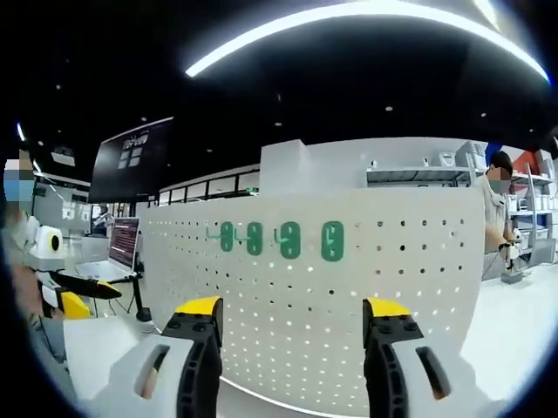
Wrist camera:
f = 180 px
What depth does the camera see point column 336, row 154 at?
273.2 cm

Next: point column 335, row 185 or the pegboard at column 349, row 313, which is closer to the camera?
The pegboard at column 349, row 313

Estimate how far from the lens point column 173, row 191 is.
512.7 cm

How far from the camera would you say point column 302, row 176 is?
279.2 cm

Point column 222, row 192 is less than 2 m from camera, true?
No

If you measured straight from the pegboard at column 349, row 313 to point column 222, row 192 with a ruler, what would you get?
444.0 cm

